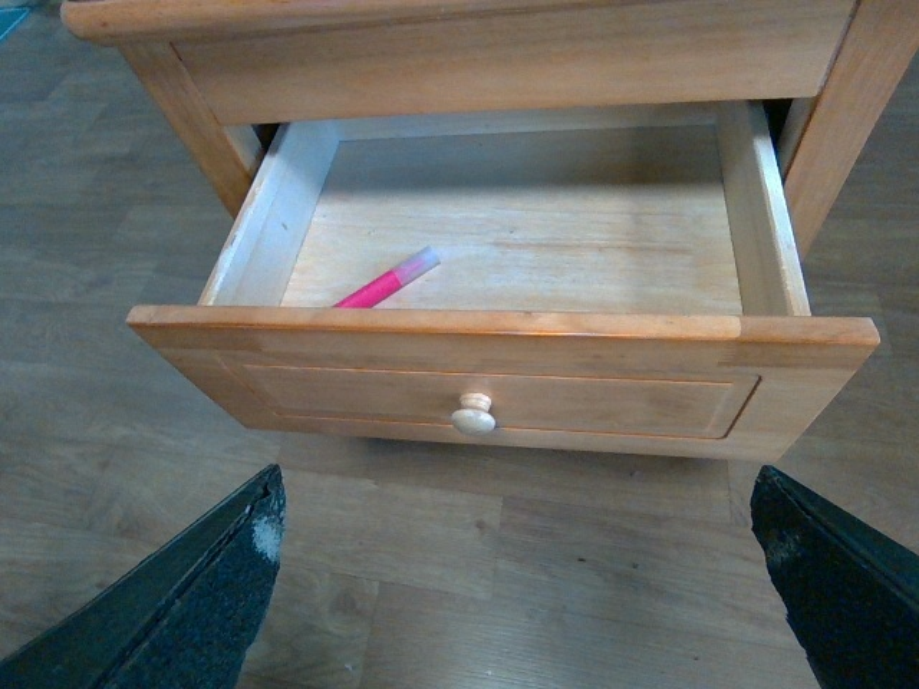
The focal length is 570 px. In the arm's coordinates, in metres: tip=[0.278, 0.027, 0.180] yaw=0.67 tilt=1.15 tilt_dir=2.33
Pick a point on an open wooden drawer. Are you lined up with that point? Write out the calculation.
Open wooden drawer: at (503, 366)
Spot straight below the gripper: below the image
Gap right in the image: about -0.013 m
Gap up in the image: about 0.124 m
Image right, in the arm's axes = (cos(yaw), sin(yaw)) = (cos(0.67), sin(0.67)) = (0.784, 0.621)
Image up, in the arm's axes = (-sin(yaw), cos(yaw)) = (-0.621, 0.784)
Move = gap right * image right + gap up * image up = -0.013 * (0.784, 0.621) + 0.124 * (-0.621, 0.784) = (-0.087, 0.089) m
New position = tip + move = (0.278, 0.027) + (-0.087, 0.089) = (0.191, 0.116) m
Length of the move = sqrt((-0.087)^2 + 0.089^2) = 0.124 m
Lined up (within 0.02 m)? 0.124 >= 0.02, so no
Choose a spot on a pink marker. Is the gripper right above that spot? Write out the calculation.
Pink marker: at (389, 280)
Spot straight below the gripper: below the image
Gap right in the image: about -0.097 m
Gap up in the image: about 0.244 m
Image right, in the arm's axes = (cos(yaw), sin(yaw)) = (cos(0.67), sin(0.67)) = (0.784, 0.621)
Image up, in the arm's axes = (-sin(yaw), cos(yaw)) = (-0.621, 0.784)
Move = gap right * image right + gap up * image up = -0.097 * (0.784, 0.621) + 0.244 * (-0.621, 0.784) = (-0.228, 0.131) m
New position = tip + move = (0.278, 0.027) + (-0.228, 0.131) = (0.050, 0.158) m
Length of the move = sqrt((-0.228)^2 + 0.131^2) = 0.263 m
Lined up (within 0.02 m)? 0.263 >= 0.02, so no
